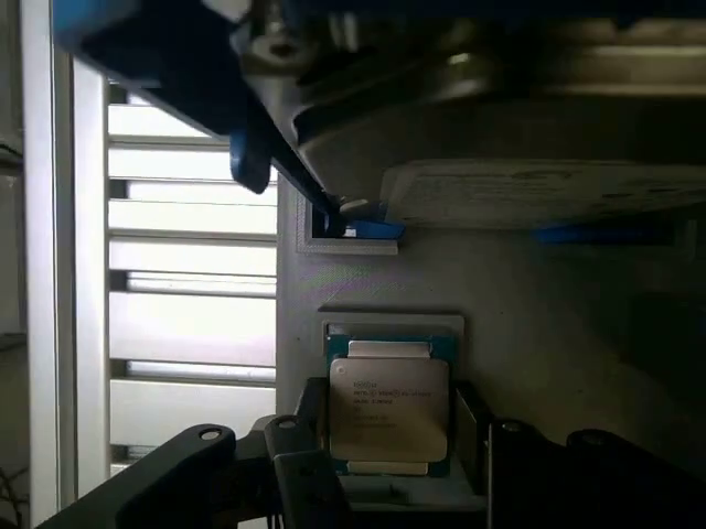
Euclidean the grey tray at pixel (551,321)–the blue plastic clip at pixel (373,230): 81 mm
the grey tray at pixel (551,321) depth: 175 mm
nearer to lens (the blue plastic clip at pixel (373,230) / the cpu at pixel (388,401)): the cpu
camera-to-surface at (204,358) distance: 190 mm
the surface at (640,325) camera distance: 173 mm
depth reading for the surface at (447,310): 177 mm
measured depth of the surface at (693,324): 141 mm
